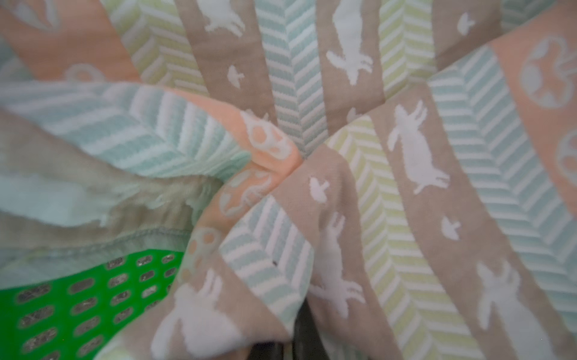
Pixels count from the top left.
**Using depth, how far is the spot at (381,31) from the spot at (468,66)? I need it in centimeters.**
Estimated: 4.2 cm.

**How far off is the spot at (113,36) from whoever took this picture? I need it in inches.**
It's about 3.4 in away.

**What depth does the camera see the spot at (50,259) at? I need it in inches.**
I'd estimate 2.6 in.

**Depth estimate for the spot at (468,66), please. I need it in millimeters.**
Close to 91 mm.

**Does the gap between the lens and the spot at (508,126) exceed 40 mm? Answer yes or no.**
Yes

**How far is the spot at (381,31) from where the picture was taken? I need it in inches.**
Somewhere near 4.0 in.

